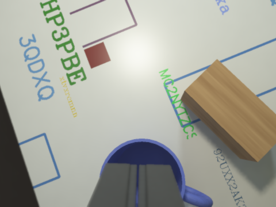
3D distance between the block seen at (234, 113) and point (176, 73)	106 mm
3D distance between point (270, 77) and point (42, 47)	312 mm
3D distance between point (168, 16) and point (258, 24)	122 mm
3D distance between point (132, 121) and point (224, 63)	145 mm
